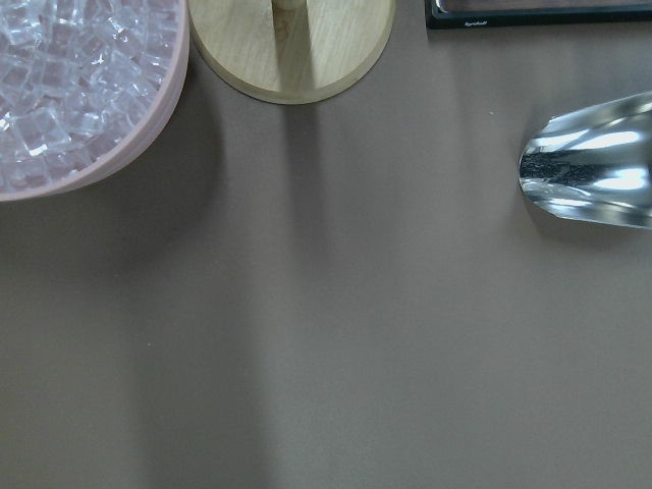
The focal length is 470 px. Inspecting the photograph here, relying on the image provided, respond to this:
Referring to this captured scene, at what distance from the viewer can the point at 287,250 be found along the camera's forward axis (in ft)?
1.122

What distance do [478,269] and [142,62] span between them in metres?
0.261

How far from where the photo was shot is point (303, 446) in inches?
13.38

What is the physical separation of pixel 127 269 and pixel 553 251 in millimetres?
310

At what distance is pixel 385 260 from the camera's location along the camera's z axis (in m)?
0.344

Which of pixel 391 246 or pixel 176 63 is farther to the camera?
pixel 391 246

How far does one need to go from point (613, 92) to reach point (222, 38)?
0.951 ft

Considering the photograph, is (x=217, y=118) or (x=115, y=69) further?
(x=217, y=118)

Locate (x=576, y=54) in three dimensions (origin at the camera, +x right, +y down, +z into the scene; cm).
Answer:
(18.5, -14.0, 35.0)

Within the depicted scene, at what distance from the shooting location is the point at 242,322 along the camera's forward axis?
1.116 ft

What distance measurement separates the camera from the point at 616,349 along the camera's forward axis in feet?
1.138

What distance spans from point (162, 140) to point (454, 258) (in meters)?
0.229

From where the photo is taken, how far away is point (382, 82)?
1.135 ft

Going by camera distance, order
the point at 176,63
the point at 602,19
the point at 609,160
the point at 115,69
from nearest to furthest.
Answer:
the point at 176,63 → the point at 115,69 → the point at 609,160 → the point at 602,19

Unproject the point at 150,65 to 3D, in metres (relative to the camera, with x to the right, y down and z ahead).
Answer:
(-0.102, -0.102, 0.271)

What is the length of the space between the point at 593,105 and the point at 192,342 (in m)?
0.334

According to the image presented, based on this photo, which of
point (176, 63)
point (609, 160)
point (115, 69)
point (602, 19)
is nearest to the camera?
point (176, 63)

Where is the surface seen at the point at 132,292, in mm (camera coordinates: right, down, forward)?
(-140, 36, 338)

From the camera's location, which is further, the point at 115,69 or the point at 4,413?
the point at 4,413

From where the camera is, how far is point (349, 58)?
33.5 centimetres

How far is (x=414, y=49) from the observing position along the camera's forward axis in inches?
13.66

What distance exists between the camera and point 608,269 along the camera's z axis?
34.8cm

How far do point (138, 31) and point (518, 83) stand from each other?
26.3cm
